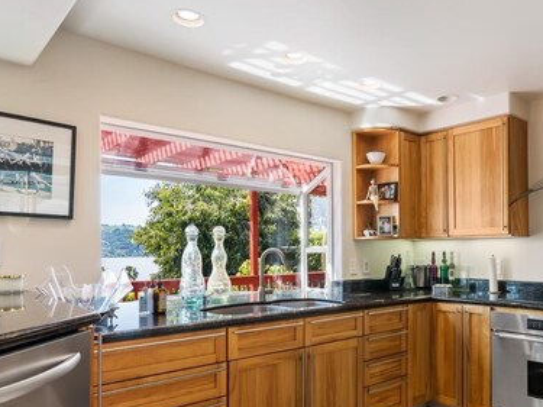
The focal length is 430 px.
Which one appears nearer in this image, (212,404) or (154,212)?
(212,404)

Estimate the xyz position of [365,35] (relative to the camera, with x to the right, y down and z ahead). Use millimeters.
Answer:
(524, -906, 2383)

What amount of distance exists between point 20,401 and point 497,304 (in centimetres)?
263

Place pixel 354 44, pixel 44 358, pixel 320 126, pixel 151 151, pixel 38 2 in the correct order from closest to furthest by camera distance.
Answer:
1. pixel 44 358
2. pixel 38 2
3. pixel 354 44
4. pixel 151 151
5. pixel 320 126

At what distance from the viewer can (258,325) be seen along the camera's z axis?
2289mm

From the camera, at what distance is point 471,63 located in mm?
2658

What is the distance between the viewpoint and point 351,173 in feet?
12.1

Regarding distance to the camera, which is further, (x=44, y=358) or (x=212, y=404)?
(x=212, y=404)

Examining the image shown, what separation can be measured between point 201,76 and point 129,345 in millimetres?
1784

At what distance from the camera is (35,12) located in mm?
1928

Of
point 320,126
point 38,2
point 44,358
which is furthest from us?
point 320,126

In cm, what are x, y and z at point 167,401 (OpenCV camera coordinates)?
(-46, 91, 198)

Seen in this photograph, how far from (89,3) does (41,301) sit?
4.50 ft

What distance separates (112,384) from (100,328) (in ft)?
0.79

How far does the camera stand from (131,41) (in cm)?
261

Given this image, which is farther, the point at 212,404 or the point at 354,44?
the point at 354,44

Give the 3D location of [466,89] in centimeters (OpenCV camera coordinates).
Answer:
(146, -85, 310)

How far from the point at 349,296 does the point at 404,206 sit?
97 centimetres

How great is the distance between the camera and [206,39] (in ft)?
8.35

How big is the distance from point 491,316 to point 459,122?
1.64 meters

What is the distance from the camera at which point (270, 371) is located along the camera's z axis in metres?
2.31

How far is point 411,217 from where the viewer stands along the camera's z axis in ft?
11.8

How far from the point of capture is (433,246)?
151 inches
